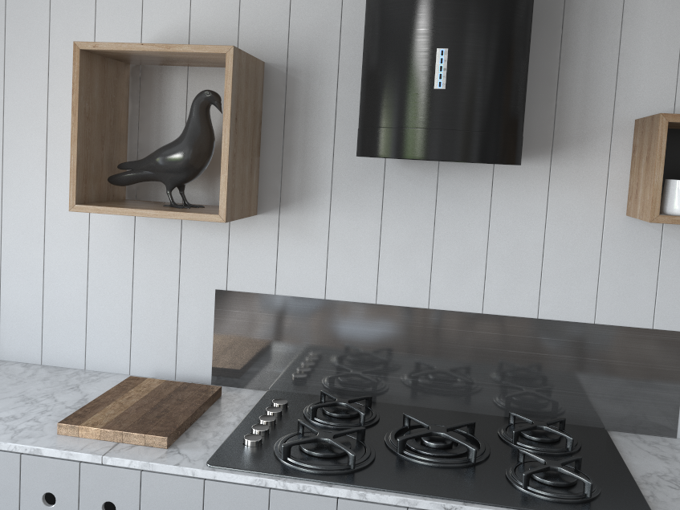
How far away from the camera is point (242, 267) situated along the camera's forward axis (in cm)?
215

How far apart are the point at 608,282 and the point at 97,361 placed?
156 cm

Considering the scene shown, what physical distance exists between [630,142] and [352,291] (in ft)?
2.87

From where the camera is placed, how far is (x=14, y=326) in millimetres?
2299

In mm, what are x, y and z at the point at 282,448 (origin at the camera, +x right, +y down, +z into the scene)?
(-132, 450, 1676)

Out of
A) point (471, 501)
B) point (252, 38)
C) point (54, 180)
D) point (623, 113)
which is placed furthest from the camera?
point (54, 180)

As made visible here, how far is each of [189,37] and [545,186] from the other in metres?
1.13

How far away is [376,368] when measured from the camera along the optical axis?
212 centimetres

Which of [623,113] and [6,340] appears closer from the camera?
[623,113]

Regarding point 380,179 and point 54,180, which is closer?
point 380,179

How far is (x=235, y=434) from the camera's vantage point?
182cm

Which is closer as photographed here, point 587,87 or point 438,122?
point 438,122

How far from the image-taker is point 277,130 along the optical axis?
2.08 m

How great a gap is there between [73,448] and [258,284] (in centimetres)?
70

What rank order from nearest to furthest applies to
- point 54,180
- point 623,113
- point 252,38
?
point 623,113 → point 252,38 → point 54,180

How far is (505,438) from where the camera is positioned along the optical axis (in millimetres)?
1897

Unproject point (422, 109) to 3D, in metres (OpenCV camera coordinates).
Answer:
(0.19, -0.33, 1.60)

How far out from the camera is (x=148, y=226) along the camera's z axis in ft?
7.16

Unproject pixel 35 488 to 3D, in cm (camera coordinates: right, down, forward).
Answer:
(-72, 55, 170)

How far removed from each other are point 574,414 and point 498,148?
33.7 inches

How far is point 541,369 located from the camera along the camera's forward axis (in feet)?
6.69

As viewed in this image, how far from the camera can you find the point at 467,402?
2.08 meters

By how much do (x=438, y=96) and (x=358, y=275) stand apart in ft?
2.22
